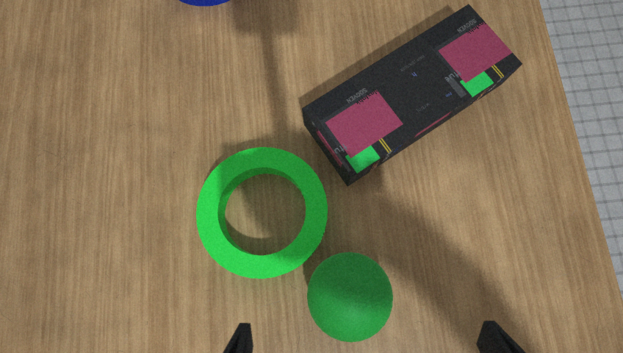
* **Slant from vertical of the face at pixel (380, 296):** 51 degrees
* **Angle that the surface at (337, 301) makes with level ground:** 21 degrees
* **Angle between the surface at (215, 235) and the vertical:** 90 degrees
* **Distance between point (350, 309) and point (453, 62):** 22.8 cm
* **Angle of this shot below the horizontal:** 77 degrees
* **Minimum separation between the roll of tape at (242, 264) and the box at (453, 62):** 2.0 cm
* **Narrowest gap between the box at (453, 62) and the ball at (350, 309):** 6.0 cm
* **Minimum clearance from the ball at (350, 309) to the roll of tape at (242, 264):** 1.1 cm
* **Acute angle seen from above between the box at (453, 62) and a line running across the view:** 34 degrees
